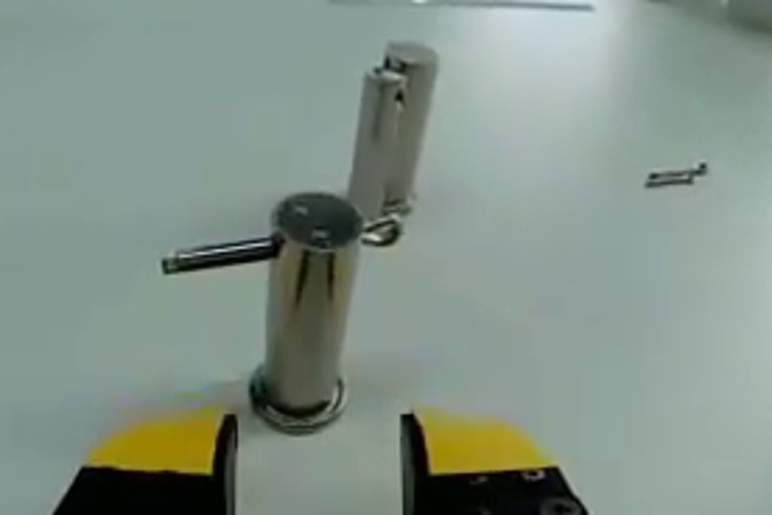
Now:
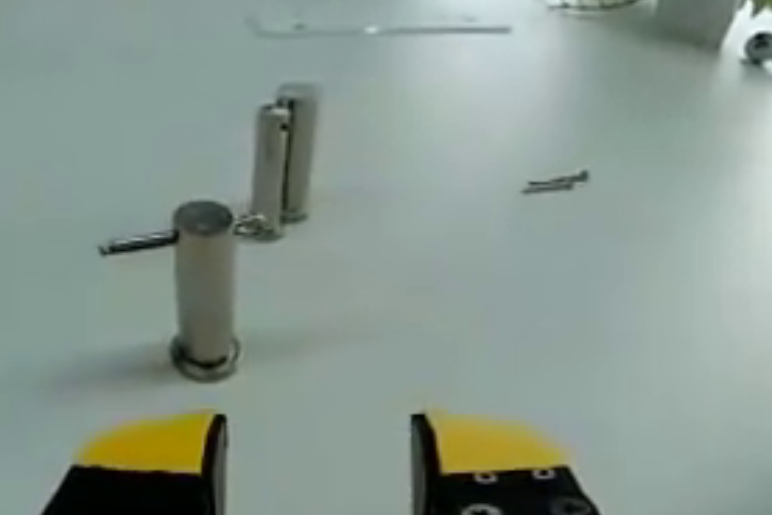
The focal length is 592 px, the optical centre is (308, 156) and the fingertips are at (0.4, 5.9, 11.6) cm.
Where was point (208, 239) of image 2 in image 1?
[323, 250]
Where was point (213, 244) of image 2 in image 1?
[331, 256]
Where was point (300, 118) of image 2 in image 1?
[414, 86]
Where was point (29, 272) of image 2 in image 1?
[59, 280]
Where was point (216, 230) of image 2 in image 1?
[338, 238]
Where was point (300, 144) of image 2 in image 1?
[410, 118]
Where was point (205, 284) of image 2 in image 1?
[312, 311]
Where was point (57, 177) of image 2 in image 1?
[98, 159]
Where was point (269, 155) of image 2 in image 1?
[377, 130]
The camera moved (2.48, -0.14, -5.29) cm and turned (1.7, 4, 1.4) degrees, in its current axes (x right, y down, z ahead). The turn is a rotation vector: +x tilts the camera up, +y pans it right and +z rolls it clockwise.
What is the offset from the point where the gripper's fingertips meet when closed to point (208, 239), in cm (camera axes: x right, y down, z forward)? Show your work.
Match in image 1: (323, 250)
Lens distortion: small
Without the rotation = (323, 250) rotated by (-1.7, -4, -1.4) degrees = (284, 268)
Shift in x = 284 − 208 = 76 px
Pixels from centre = 284 − 308 = -24 px
Depth = (focal length × move right − pixels from centre × move ahead) ÷ shift = (592 × 2.48 − (-24) × (-5.29)) ÷ 76 = (1468.16 − 126.96) ÷ 76 = 1341.2 ÷ 76 = 17.6 cm
Right of the camera = (x − centre x) × depth ÷ focal length = (208 − 308) × 17.6 ÷ 592 = -3.0 cm
Down from the camera = (y − centre y) × depth ÷ focal length = (239 − 156) × 17.6 ÷ 592 = 2.5 cm
From the fingertips = (right, down, depth) − fingertips = (-3.0, 2.5, 17.6) − (0.4, 5.9, 11.6) = (-3.4, -3.4, 6.0) cm
Between the fingers? no
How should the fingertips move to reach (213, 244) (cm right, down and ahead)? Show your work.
Match in image 1: (331, 256)
Lens distortion: small
Without the rotation = (331, 256) rotated by (-1.7, -4, -1.4) degrees = (292, 274)
Shift in x = 292 − 213 = 79 px
Pixels from centre = 292 − 308 = -16 px
Depth = (focal length × move right − pixels from centre × move ahead) ÷ shift = (592 × 2.48 − (-16) × (-5.29)) ÷ 79 = (1468.16 − 84.64) ÷ 79 = 1383.52 ÷ 79 = 17.5 cm
Right of the camera = (x − centre x) × depth ÷ focal length = (213 − 308) × 17.5 ÷ 592 = -2.8 cm
Down from the camera = (y − centre y) × depth ÷ focal length = (244 − 156) × 17.5 ÷ 592 = 2.6 cm
From the fingertips = (right, down, depth) − fingertips = (-2.8, 2.6, 17.5) − (0.4, 5.9, 11.6) = (-3.2, -3.3, 5.9) cm
Between the fingers? no
